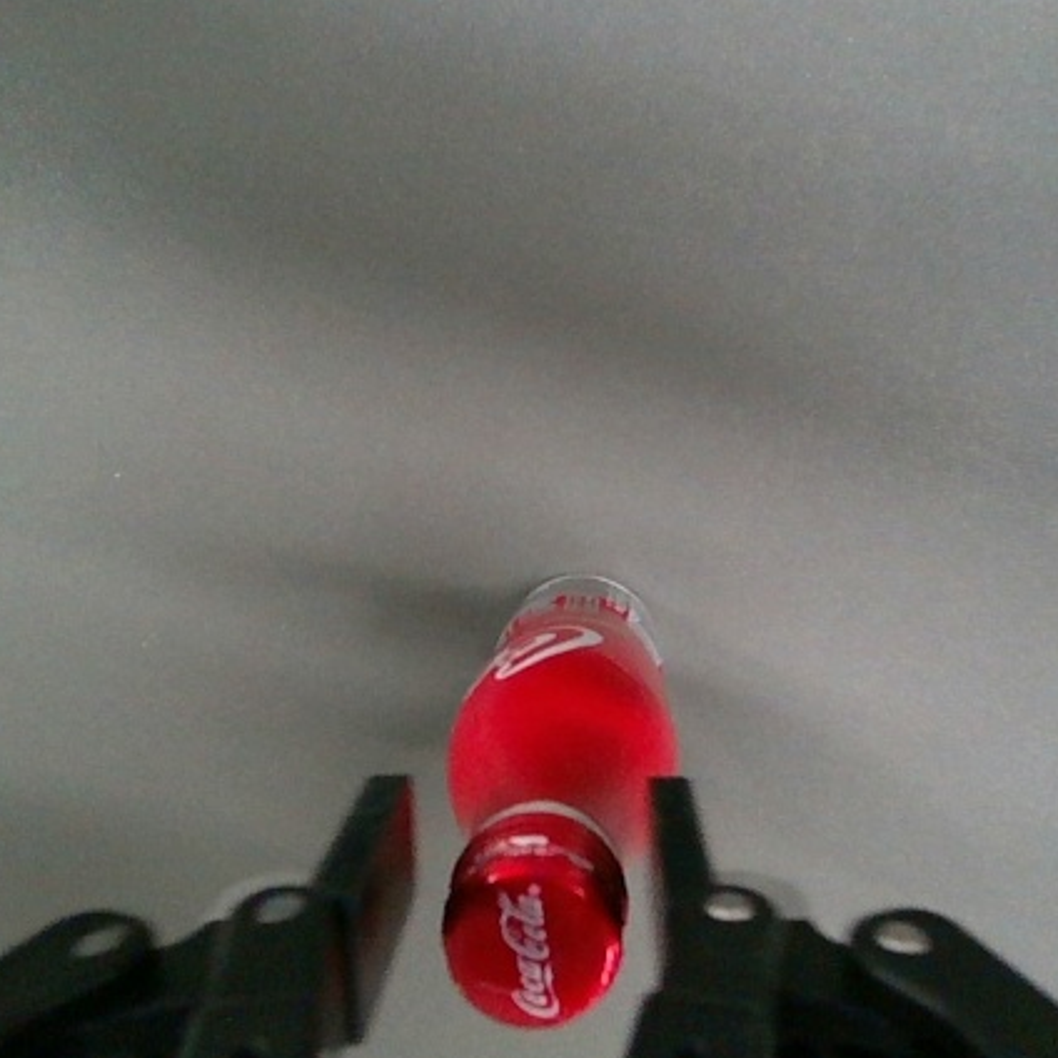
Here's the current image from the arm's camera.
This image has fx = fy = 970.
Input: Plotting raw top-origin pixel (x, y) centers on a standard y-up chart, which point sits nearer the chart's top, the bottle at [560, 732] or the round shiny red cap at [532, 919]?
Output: The round shiny red cap.
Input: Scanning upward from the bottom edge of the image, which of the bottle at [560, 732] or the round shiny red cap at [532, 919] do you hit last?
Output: The bottle.
